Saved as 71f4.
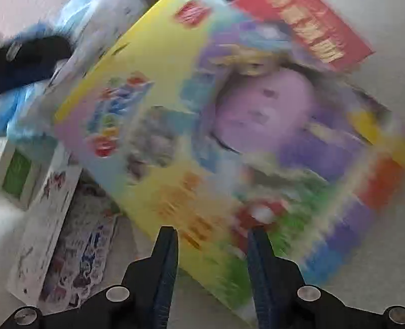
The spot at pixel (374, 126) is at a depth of 5.5 inches.
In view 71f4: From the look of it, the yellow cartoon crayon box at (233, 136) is 6.1 inches from the camera.
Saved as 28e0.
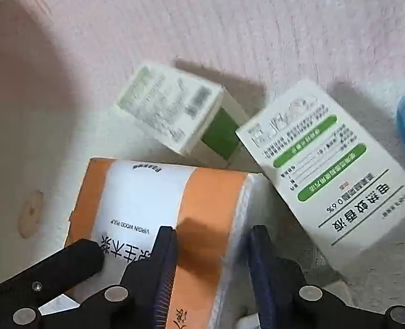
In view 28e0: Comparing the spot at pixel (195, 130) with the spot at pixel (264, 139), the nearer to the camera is the spot at pixel (264, 139).
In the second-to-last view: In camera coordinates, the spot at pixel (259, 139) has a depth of 6.0 inches.
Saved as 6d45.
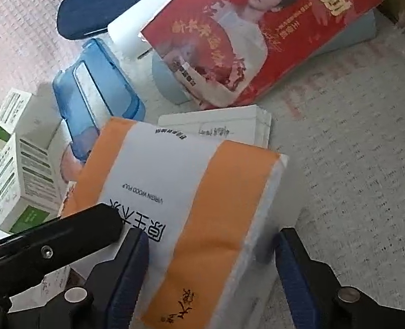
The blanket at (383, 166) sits 4.9 inches from the camera.
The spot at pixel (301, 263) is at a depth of 3.6 inches.
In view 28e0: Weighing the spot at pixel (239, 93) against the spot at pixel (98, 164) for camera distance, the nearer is the spot at pixel (98, 164).
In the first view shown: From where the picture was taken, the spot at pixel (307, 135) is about 5.7 inches away.
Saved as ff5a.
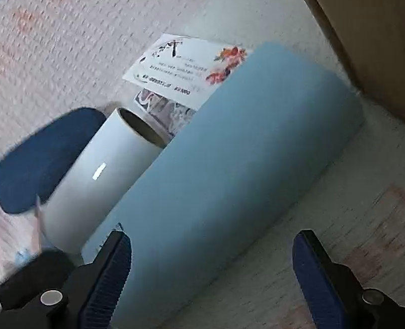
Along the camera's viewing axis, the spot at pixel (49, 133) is 9.7 inches out.
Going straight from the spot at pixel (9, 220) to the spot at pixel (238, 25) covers 11.9 inches.
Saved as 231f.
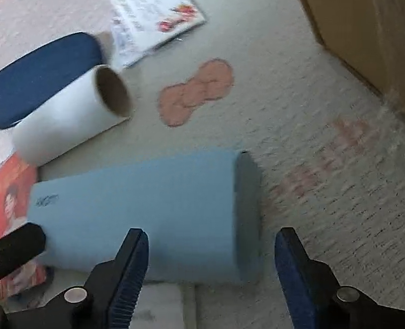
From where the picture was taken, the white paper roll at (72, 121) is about 7.6 inches away.
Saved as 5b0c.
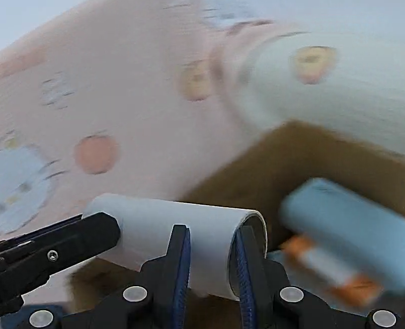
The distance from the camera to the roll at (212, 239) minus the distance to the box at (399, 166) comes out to -3.3 inches.
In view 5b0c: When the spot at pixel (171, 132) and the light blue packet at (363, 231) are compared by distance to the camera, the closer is the light blue packet at (363, 231).
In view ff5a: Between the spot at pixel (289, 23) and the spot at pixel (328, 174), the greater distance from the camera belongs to the spot at pixel (289, 23).
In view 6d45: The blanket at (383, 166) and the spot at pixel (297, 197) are 1.8 inches apart.
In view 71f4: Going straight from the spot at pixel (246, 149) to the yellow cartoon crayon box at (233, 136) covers 0.4 inches.
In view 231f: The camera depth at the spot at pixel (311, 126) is 5.4 inches.
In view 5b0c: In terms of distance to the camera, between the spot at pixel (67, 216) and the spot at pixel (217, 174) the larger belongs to the spot at pixel (67, 216).
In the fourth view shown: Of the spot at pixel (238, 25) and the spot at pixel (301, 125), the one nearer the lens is the spot at pixel (301, 125).
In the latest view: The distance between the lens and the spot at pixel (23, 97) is 15.6 inches.
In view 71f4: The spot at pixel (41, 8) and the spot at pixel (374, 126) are 13.3 inches apart.
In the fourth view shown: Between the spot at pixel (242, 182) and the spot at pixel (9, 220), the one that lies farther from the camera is the spot at pixel (9, 220).
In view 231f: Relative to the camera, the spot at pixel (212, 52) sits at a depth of 7.4 inches.
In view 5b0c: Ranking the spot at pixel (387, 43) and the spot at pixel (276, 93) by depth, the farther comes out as the spot at pixel (276, 93).
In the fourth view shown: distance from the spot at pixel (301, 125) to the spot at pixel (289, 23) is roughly 3.8 inches
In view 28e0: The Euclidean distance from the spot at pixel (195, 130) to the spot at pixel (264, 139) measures 1.6 inches.
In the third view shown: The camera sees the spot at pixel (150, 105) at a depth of 8.8 inches.
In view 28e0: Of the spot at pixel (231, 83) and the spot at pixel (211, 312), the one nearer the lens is the spot at pixel (211, 312).
